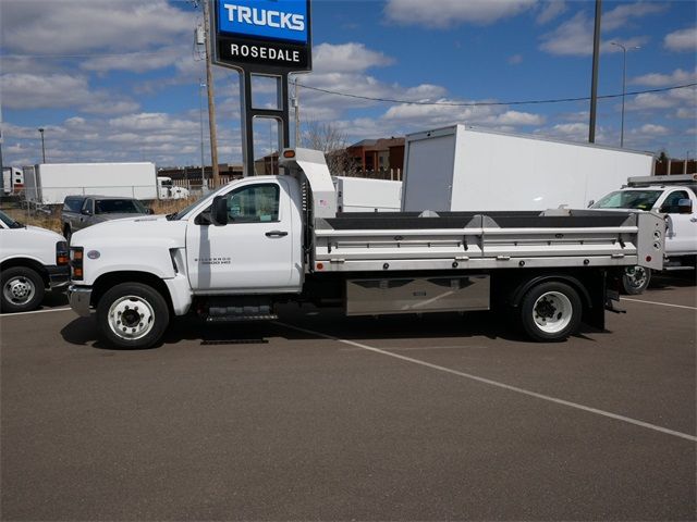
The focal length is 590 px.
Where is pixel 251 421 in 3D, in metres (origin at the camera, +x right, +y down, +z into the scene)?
(-0.82, 1.35, 5.01)

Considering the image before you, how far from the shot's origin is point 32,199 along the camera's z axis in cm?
4103

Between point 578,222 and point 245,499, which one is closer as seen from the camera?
point 245,499

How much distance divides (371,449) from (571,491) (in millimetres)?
1407

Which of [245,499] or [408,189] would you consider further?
[408,189]

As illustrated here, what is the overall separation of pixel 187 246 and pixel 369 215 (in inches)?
106

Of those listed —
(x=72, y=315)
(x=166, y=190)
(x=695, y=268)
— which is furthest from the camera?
(x=166, y=190)

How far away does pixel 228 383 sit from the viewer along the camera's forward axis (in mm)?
6023

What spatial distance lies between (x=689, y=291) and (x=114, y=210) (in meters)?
15.8

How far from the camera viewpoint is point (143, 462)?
4230 mm

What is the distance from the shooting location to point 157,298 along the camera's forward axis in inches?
283

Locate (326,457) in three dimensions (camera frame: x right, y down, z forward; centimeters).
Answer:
(-16, 143, 433)

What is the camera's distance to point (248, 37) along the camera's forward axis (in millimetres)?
12734

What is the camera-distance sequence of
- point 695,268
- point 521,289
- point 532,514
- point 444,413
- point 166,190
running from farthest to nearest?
point 166,190 → point 695,268 → point 521,289 → point 444,413 → point 532,514

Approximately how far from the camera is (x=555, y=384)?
19.9ft

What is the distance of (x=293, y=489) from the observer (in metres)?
3.85

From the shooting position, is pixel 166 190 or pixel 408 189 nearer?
pixel 408 189

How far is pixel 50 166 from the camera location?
40062 millimetres

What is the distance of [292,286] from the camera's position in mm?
7559

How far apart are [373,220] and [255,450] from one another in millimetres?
3633

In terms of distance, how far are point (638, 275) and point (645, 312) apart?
197 centimetres

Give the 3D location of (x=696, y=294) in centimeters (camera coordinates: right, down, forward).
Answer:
(698, 67, 1194)

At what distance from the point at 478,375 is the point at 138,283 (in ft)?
13.6
